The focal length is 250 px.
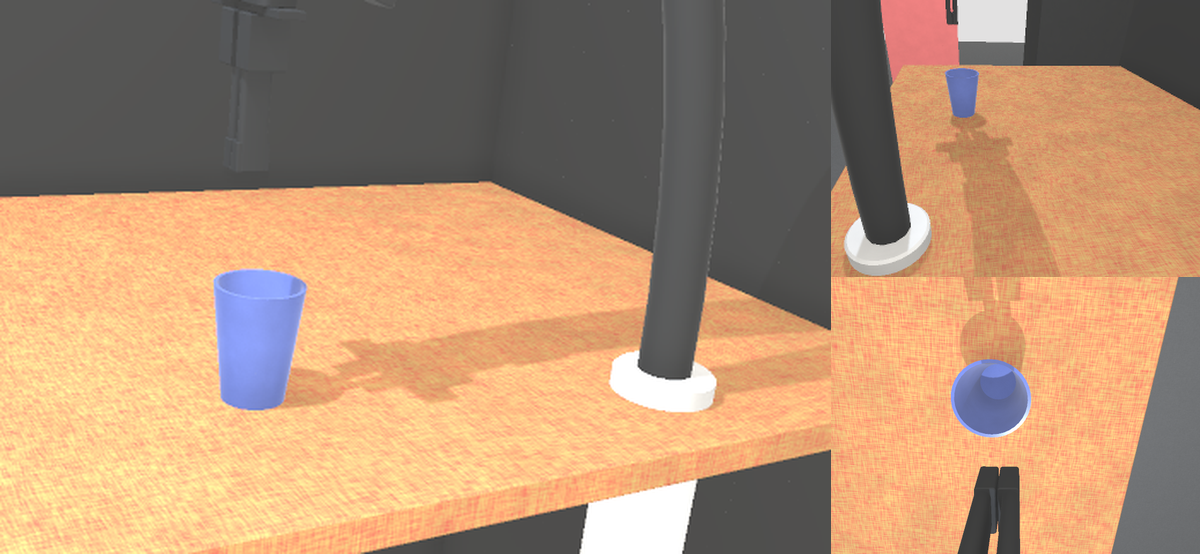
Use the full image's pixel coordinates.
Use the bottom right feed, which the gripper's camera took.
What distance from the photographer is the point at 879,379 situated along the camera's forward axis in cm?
31.1

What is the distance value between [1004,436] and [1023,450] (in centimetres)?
3.2

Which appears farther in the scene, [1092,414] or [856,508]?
[856,508]

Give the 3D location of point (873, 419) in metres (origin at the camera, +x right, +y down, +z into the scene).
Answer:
(-0.185, 0.006, 0.327)

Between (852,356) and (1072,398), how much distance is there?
273 mm

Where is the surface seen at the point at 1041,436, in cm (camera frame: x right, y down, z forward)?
(3.4, 2.8, 33.4)

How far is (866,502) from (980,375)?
256mm

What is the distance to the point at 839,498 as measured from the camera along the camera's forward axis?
364mm

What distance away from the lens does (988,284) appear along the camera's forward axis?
0.279m

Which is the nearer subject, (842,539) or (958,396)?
(958,396)

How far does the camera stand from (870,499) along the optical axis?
36.4 cm

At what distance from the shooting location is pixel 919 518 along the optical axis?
0.374m

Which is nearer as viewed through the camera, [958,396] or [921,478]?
[958,396]

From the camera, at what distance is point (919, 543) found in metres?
0.388

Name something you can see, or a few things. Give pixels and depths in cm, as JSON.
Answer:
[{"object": "cup", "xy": [990, 398], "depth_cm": 31.2}]

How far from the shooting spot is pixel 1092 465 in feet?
1.137

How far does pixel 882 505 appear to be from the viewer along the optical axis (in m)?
0.368

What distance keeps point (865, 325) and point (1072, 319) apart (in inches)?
9.45
